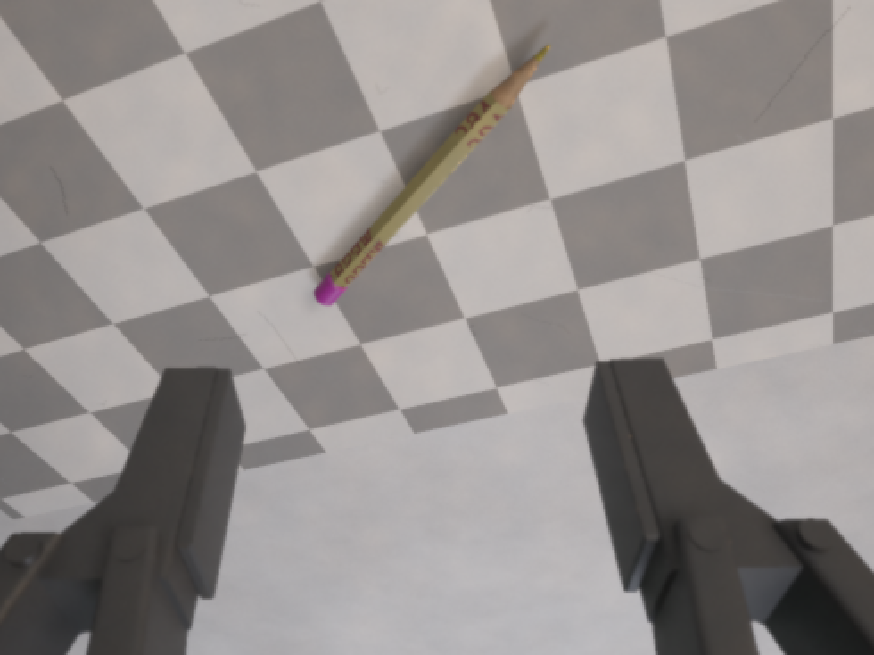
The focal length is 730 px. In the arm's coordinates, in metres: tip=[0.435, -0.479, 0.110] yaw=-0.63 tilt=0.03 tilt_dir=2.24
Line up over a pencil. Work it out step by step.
Pencil: pixel (427, 181)
Where the gripper would land: (415, 155)
Error right in the image ≈ 0.003 m
Error up in the image ≈ -0.003 m
Image right, in the arm's axes = (cos(yaw), sin(yaw)) = (cos(-0.63), sin(-0.63)) = (0.808, -0.589)
Image up, in the arm's axes = (-sin(yaw), cos(yaw)) = (0.589, 0.808)
Move = error right · image right + error up · image up = 0.003 · (0.808, -0.589) + (-0.003) · (0.589, 0.808) = (0.001, -0.004) m
Target = tip + move = (0.435, -0.479) + (0.001, -0.004) = (0.436, -0.483) m
Length of the move = √(0.001² + (-0.004)²) = 0.004 m
Already lined up (within 0.02 m)? 0.004 < 0.02, so yes
